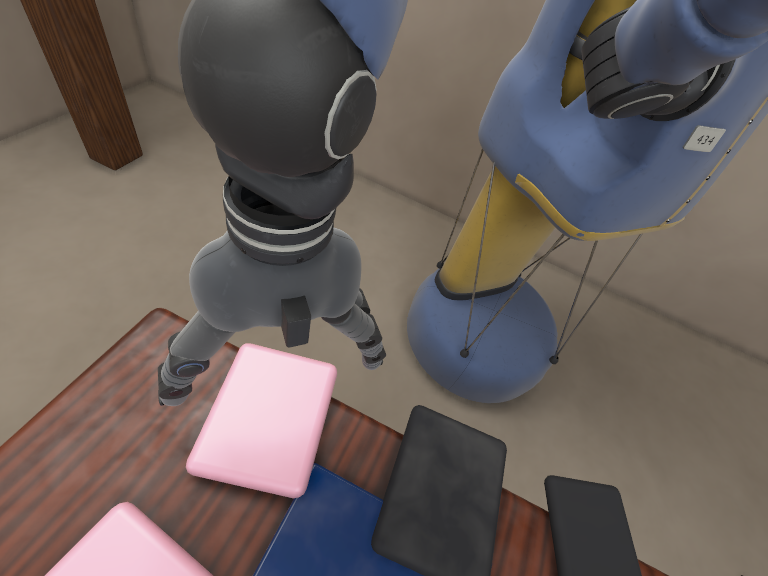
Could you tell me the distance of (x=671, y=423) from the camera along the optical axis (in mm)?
1478

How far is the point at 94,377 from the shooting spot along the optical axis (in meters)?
0.445

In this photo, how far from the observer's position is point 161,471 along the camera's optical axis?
40.3 cm

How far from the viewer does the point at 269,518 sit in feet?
1.305

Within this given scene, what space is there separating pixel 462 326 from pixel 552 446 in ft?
1.711

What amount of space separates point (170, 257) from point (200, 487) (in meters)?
1.261

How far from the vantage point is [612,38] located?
0.546 meters

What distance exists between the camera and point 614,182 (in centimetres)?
71.3

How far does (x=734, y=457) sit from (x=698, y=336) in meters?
0.579

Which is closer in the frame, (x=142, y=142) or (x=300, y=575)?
(x=300, y=575)

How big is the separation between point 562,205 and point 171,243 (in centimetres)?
139.1

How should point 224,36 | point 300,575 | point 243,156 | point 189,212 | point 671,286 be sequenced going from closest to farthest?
point 224,36 < point 243,156 < point 300,575 < point 189,212 < point 671,286

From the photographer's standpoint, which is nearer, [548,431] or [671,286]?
[548,431]

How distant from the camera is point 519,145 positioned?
838 mm

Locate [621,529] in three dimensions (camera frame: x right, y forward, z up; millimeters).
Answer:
(279, 448, -284)

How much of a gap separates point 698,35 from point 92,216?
1831 mm

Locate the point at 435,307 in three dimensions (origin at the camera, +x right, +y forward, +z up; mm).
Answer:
(179, 1321, -68)

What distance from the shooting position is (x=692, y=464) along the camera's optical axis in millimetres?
1388

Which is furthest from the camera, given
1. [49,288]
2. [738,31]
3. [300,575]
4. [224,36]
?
[49,288]

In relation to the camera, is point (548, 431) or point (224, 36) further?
point (548, 431)

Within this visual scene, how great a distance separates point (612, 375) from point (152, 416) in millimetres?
1659

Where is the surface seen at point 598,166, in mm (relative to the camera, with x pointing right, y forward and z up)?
(418, 742, 237)

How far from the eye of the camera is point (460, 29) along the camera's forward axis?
4.568ft
